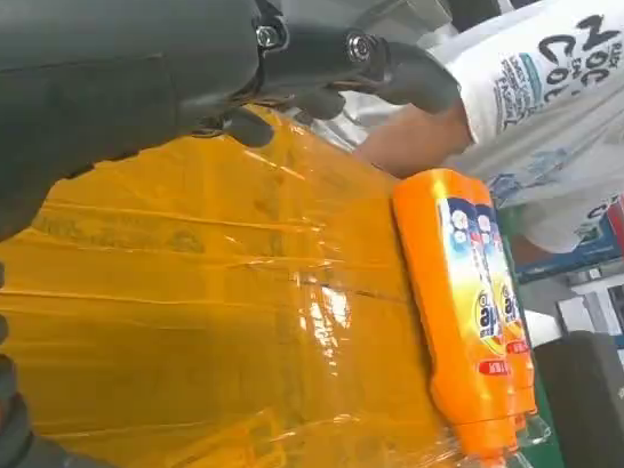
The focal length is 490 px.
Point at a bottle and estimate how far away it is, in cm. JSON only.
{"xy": [472, 388], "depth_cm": 42.9}
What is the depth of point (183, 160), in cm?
30.1
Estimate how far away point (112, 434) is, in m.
0.213
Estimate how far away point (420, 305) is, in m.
0.477
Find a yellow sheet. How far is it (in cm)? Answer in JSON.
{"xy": [216, 348], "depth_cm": 27.3}
